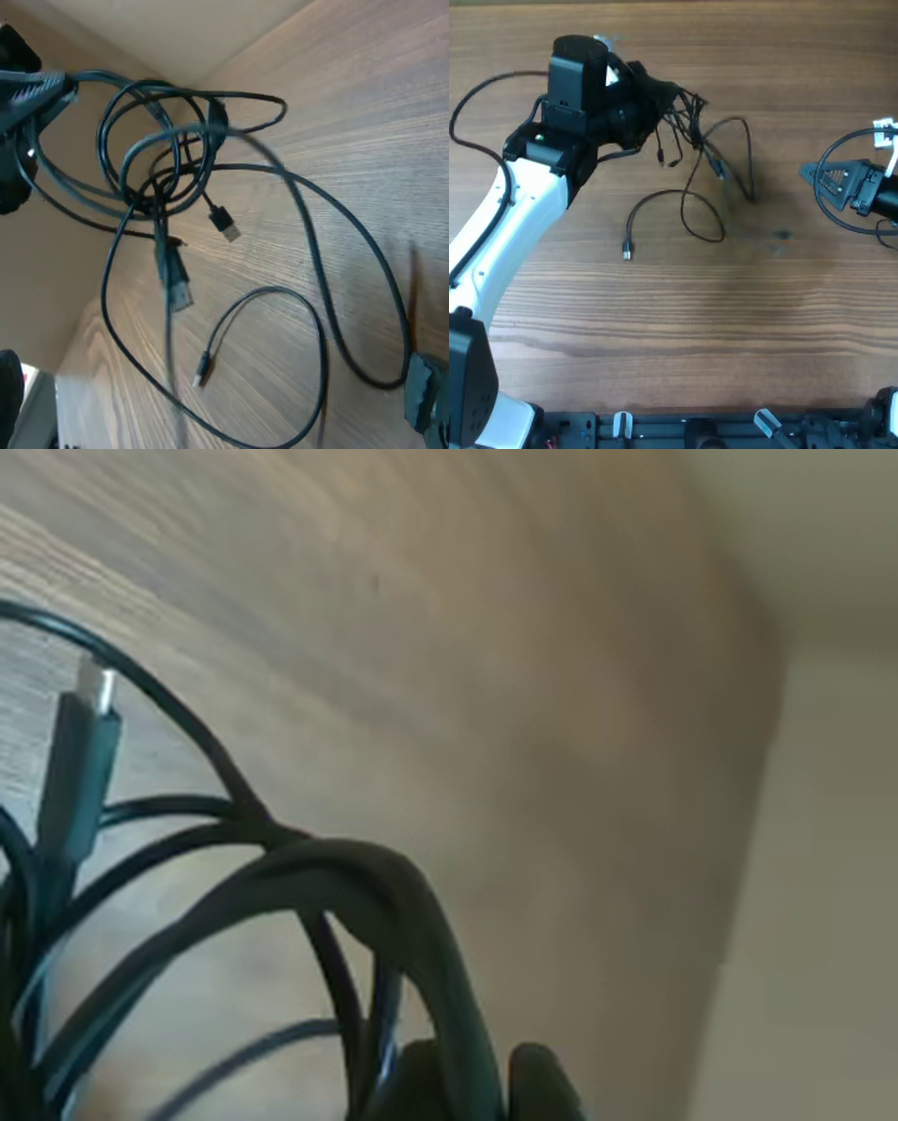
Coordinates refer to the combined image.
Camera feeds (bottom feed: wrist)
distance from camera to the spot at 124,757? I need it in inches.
13.3 inches.
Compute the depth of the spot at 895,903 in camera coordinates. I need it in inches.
33.4 inches.
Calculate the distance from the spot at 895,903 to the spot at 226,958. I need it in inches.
24.4 inches.
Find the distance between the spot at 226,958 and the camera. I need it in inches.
15.5 inches.
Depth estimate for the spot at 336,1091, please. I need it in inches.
18.2 inches.
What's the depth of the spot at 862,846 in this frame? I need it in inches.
34.2 inches.
